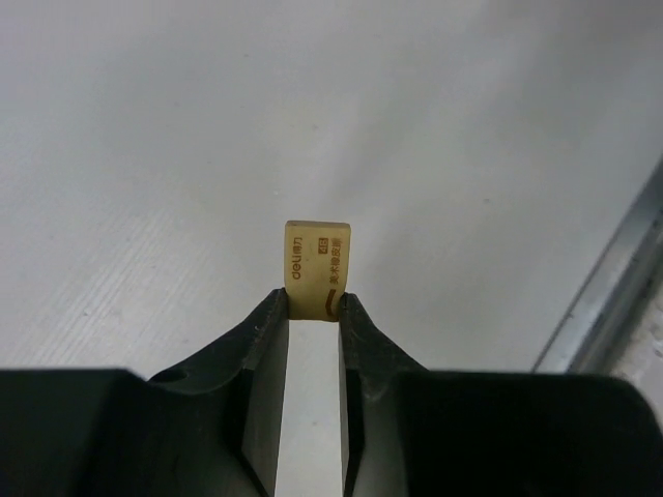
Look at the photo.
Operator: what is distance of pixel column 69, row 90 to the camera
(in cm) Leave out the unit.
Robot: 26
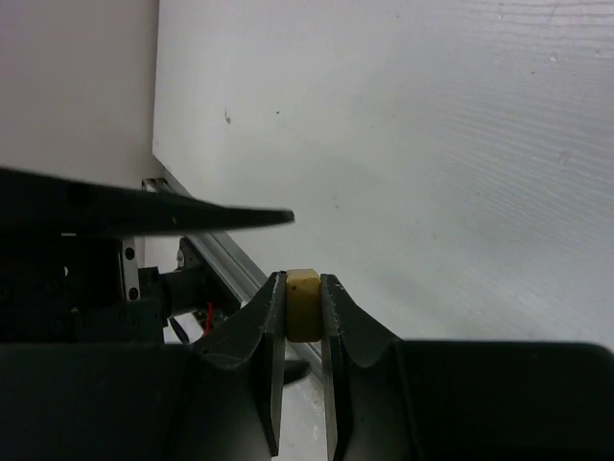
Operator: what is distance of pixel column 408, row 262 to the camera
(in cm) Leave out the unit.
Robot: 27
